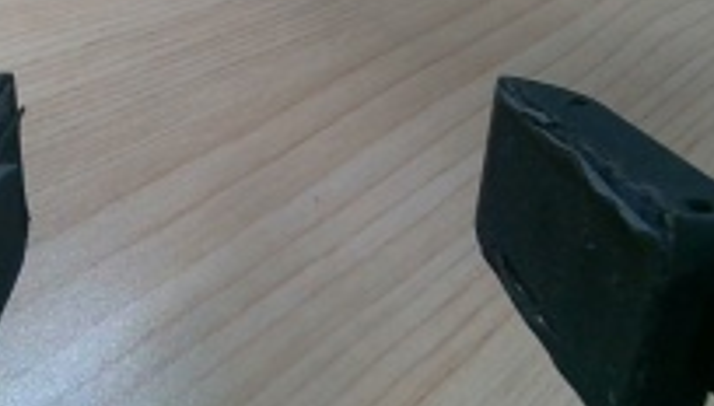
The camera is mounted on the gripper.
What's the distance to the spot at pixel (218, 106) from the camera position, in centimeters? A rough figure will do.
Approximately 19 cm.
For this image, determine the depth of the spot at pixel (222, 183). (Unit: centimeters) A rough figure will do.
Approximately 18 cm.
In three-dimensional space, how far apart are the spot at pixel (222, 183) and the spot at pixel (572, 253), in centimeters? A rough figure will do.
Approximately 10 cm.
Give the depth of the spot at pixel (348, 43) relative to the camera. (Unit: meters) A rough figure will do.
Approximately 0.22 m.
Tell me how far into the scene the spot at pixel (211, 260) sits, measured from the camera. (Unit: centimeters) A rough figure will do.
Approximately 17 cm.
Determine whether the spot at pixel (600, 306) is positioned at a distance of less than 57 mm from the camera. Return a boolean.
False
